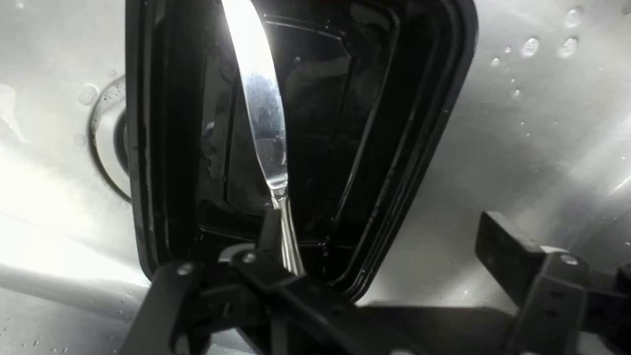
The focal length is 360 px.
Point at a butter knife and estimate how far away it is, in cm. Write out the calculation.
Pixel: (266, 113)
Opposite edges: (253, 139), (285, 132)
Apparent span = sqrt((285 - 253)^2 + (139 - 132)^2) = 33 px
True span ≈ 1.9 cm
Depth = focal length * true span / apparent span = 360 * 1.9 / 33 = 20.7 cm
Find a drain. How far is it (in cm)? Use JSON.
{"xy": [109, 137], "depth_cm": 22.9}
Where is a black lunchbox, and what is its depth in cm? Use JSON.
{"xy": [417, 121], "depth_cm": 18.8}
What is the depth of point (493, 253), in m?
0.149
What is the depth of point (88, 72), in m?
0.207
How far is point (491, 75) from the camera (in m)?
0.221
